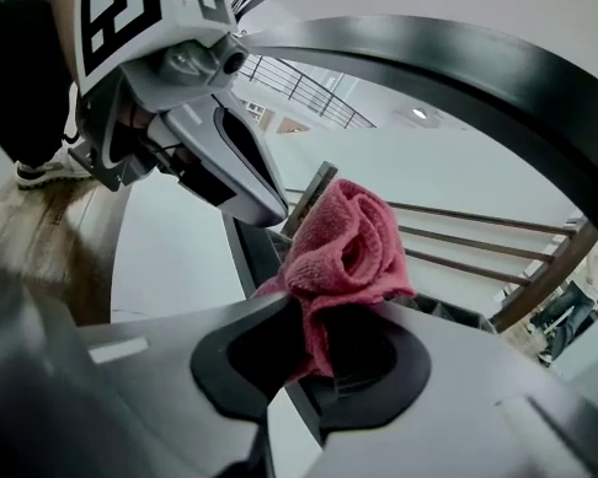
lens-to-point [259, 84] distance ... 3.40 metres
point [295, 103] camera distance ... 3.93 metres
point [261, 91] depth ... 3.42 metres
closer to viewer point [287, 164] vs point [468, 137] ... point [468, 137]
point [457, 300] depth (from camera) ... 0.94 metres
